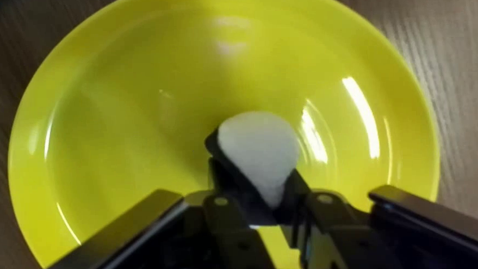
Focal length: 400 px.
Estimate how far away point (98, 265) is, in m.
0.092
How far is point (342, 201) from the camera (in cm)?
12.8
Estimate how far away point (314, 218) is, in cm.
11.8
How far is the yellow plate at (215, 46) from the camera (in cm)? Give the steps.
Real span ≈ 16.9 cm
Opposite edges: (10, 140), (409, 71)
Span in pixels = √((409 - 10)² + (140 - 71)²) = 405 px
Distance = focal length × real span / span in pixels = 400 × 16.9 / 405 = 16.7 cm
